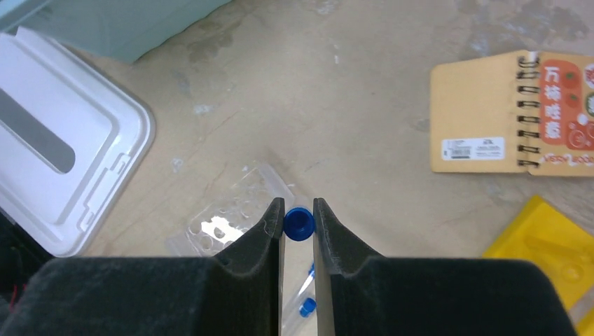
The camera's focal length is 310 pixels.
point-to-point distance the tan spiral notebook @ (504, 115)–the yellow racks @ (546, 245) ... 11.8 cm
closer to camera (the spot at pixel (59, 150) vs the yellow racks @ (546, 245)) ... the yellow racks @ (546, 245)
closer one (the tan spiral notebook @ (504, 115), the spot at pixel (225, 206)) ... the tan spiral notebook @ (504, 115)
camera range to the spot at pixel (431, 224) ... 29.4 cm
